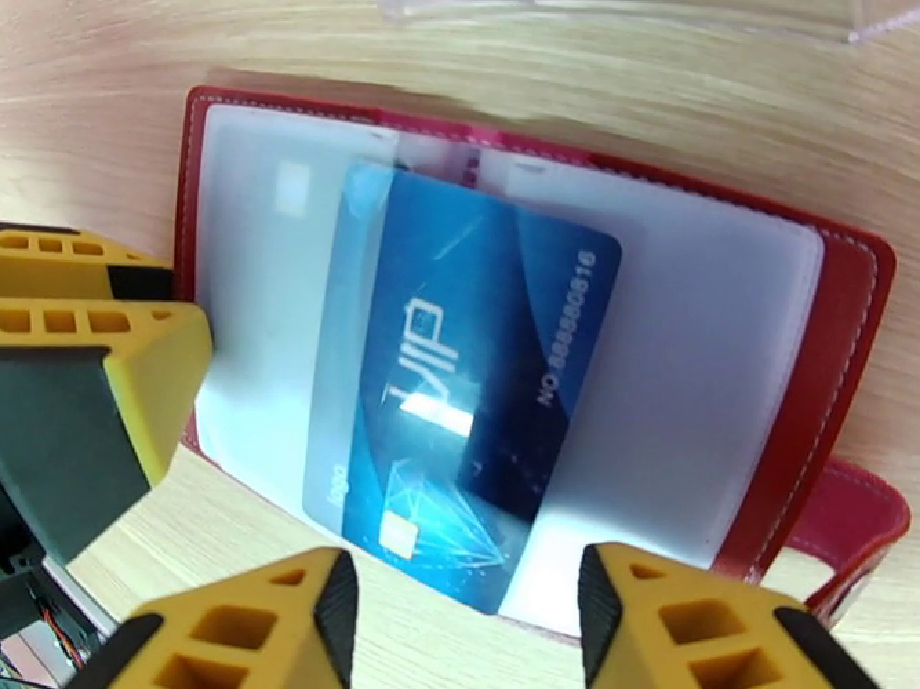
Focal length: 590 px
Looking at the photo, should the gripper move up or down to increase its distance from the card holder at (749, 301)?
down

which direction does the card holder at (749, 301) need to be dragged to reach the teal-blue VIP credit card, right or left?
left

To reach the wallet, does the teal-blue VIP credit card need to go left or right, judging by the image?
right

